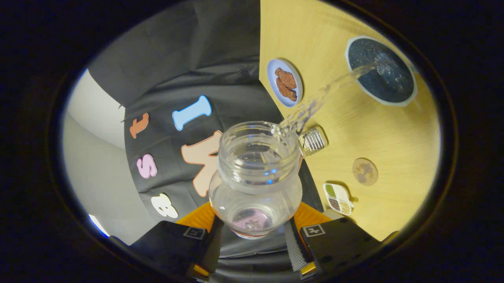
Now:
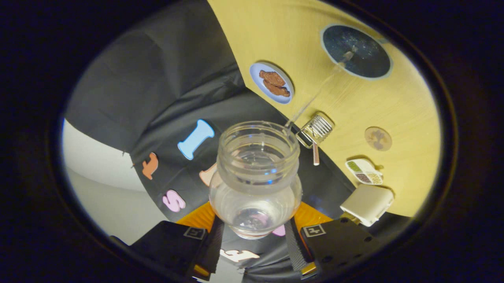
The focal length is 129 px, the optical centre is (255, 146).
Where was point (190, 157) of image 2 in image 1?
[180, 128]
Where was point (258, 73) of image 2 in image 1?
[274, 69]
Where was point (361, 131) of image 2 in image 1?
[351, 158]
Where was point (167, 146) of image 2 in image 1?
[163, 111]
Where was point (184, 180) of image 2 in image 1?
[164, 148]
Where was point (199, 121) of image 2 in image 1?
[201, 97]
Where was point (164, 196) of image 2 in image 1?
[140, 159]
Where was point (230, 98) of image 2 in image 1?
[239, 85]
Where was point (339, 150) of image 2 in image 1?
[322, 170]
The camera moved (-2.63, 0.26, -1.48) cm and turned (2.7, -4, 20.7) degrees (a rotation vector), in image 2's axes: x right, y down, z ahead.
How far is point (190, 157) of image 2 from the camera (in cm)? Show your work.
Same point in image 1: (180, 128)
Lens distortion: too large to triangulate
Estimated depth: about 81.7 cm
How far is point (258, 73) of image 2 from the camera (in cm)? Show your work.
Same point in image 1: (274, 69)
Lens distortion: too large to triangulate
Estimated depth: about 40.3 cm
